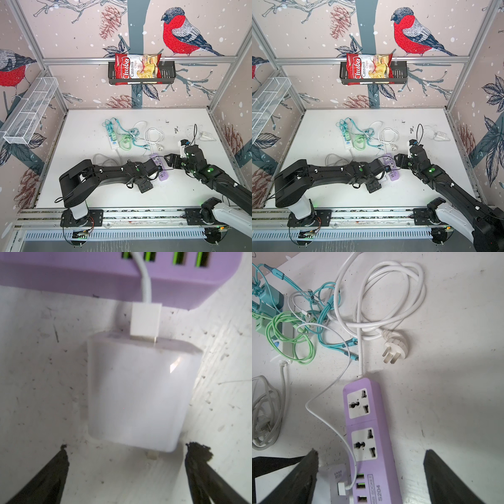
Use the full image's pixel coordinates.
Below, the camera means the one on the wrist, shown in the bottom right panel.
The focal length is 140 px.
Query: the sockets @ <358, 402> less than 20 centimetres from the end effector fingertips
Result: Yes.
